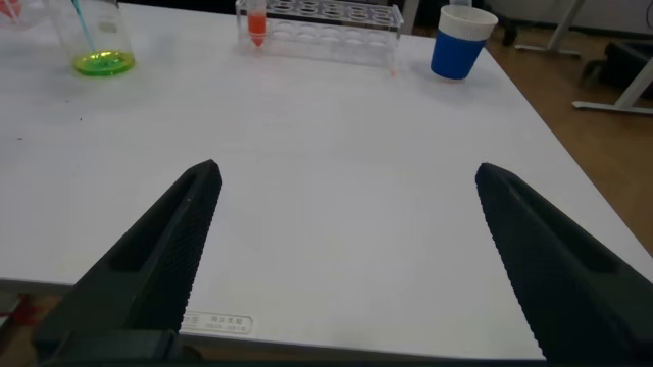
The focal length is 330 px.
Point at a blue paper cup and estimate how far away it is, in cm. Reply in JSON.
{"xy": [467, 23], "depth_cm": 43.1}
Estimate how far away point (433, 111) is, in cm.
43.4
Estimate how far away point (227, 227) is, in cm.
27.1
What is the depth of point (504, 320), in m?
0.236
